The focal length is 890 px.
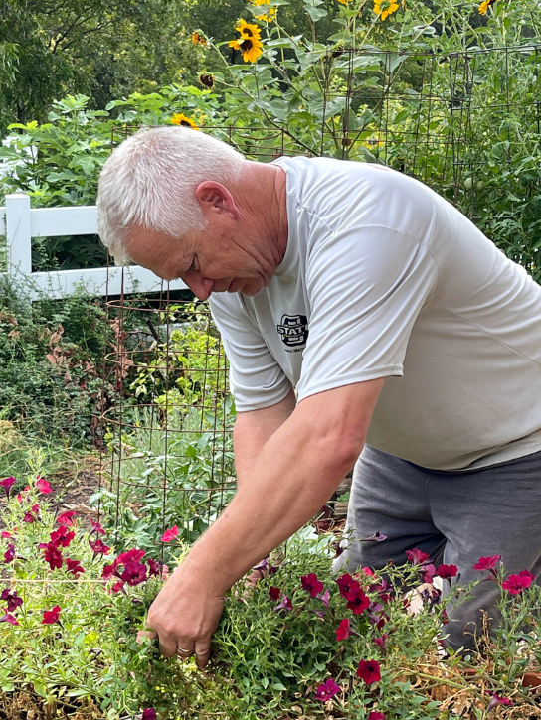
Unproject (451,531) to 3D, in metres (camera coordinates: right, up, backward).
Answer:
(0.40, -0.38, -1.94)

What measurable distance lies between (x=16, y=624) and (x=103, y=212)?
0.73m

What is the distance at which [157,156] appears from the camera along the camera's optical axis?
153 centimetres

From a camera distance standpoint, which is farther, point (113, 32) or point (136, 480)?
point (113, 32)

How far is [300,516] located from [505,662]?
1.36 feet

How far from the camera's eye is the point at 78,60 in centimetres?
1428

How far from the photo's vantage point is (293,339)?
1.74 meters

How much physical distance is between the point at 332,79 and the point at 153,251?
7.38ft

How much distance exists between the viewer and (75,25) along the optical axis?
1390 centimetres

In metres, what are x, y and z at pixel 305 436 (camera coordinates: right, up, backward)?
(0.05, -0.11, -1.32)

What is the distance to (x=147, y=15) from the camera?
12.7 m

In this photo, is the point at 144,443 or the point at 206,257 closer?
the point at 206,257

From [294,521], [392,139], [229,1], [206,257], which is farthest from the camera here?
[229,1]

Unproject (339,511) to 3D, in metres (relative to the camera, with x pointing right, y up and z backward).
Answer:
(0.27, -0.58, -3.39)

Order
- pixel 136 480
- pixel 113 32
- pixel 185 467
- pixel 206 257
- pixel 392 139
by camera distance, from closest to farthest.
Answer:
pixel 206 257
pixel 185 467
pixel 136 480
pixel 392 139
pixel 113 32

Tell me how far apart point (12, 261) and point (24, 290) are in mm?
205

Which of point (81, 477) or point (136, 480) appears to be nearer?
point (136, 480)

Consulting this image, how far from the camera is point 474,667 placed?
137cm

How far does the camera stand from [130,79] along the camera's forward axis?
17374mm

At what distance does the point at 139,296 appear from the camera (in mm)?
5549

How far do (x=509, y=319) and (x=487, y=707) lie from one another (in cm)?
78

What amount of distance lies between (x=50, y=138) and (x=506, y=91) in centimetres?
355

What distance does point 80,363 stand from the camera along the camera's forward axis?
15.8ft
